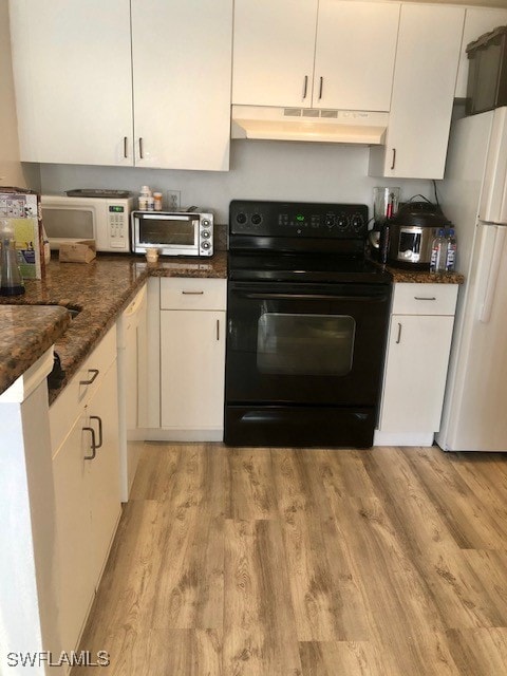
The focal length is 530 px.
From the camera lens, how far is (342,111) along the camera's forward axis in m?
2.70

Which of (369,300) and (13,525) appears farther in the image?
(369,300)

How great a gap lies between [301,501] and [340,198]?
1757 millimetres

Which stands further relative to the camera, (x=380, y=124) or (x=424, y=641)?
(x=380, y=124)

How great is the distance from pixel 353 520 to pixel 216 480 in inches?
25.5

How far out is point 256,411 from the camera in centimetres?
274

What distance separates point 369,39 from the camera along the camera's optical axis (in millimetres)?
2605

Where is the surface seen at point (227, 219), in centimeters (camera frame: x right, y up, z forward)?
(-15, 69, 312)

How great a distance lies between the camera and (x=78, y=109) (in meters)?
2.62

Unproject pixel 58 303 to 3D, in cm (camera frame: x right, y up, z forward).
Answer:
(-66, 12, 180)

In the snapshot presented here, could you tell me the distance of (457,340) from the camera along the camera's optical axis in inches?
105

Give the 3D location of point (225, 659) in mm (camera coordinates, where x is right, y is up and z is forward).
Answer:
(-82, -938, 1560)

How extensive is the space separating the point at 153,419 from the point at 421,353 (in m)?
1.41

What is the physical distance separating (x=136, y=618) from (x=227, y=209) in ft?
7.13

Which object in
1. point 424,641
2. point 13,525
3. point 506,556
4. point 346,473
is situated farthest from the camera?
point 346,473

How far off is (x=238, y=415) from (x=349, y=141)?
1.49m

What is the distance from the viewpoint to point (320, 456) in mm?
2729

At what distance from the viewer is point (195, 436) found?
9.27 feet

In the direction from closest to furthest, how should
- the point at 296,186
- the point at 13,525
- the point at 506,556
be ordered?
the point at 13,525 < the point at 506,556 < the point at 296,186

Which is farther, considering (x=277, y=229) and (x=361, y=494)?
(x=277, y=229)

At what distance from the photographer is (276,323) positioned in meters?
2.62

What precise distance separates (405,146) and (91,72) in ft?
5.24

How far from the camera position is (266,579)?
6.16 feet
